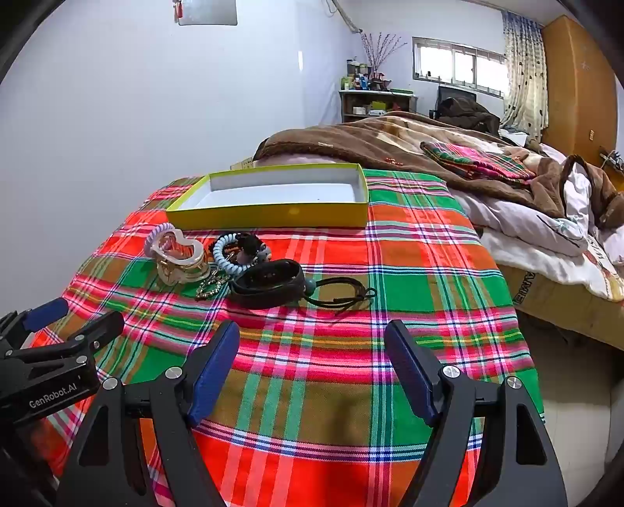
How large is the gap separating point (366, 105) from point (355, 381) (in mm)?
2605

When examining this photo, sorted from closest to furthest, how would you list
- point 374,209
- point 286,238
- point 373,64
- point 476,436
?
point 476,436 < point 286,238 < point 374,209 < point 373,64

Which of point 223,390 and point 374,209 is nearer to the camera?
point 223,390

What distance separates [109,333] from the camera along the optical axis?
115 mm

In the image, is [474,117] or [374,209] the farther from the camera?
[474,117]

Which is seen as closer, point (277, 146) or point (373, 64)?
point (277, 146)

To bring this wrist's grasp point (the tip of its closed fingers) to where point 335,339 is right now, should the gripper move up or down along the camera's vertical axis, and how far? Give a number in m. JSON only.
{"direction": "down", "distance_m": 0.021}

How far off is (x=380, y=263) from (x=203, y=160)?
1.157 m

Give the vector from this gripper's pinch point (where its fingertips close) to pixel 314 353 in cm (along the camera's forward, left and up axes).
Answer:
(3.5, -0.2, -2.9)

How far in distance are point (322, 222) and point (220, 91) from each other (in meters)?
1.186

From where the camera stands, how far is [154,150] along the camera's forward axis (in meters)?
0.804

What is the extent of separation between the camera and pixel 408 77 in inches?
72.32

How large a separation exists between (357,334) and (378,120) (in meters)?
1.103

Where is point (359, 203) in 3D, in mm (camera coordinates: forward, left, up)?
(262, -56, 66)

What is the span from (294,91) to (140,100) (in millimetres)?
1154

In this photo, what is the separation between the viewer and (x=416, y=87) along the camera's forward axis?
186.6 cm

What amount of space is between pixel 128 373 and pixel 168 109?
1.107 m

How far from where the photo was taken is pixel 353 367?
0.153 m

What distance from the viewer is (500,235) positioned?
16.94 inches

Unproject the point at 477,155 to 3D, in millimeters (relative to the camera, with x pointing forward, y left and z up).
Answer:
(663, -617, 394)

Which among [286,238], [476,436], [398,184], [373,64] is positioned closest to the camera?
[476,436]

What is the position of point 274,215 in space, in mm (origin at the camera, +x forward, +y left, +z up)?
(282, 42, 55)

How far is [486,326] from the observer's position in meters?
0.157

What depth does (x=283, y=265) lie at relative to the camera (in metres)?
0.215

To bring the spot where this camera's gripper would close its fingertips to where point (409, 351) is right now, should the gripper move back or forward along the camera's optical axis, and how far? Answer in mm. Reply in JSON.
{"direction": "back", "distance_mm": 45}

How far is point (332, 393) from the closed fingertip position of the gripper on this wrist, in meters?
0.051

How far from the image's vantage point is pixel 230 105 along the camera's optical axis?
3.465 ft
